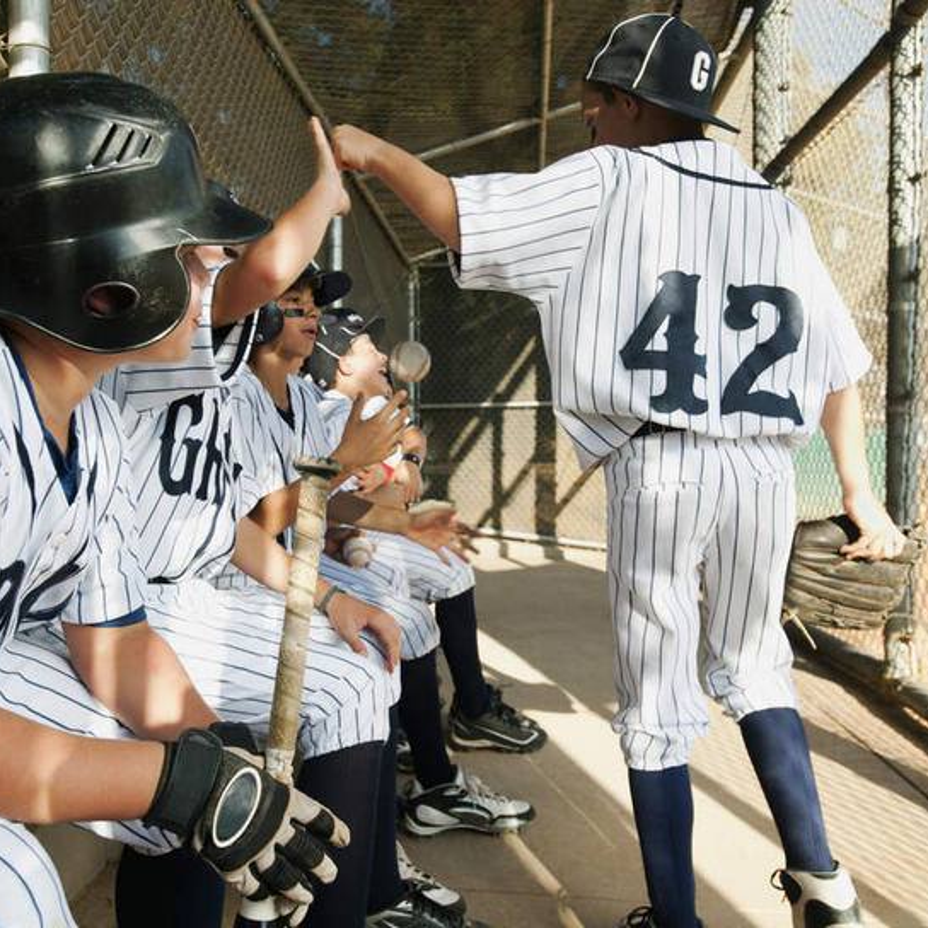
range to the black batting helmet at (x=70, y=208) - 83.2 centimeters.
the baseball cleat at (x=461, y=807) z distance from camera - 159.6 centimeters.
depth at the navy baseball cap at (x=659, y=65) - 128.1 centimeters.
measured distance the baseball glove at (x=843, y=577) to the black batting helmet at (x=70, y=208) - 121.0 centimeters.
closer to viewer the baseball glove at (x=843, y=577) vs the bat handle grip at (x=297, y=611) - The bat handle grip.
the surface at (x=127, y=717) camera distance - 100.8 centimeters.
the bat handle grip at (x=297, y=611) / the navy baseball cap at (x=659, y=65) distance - 82.1 centimeters.
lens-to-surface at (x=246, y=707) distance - 111.7 centimeters.
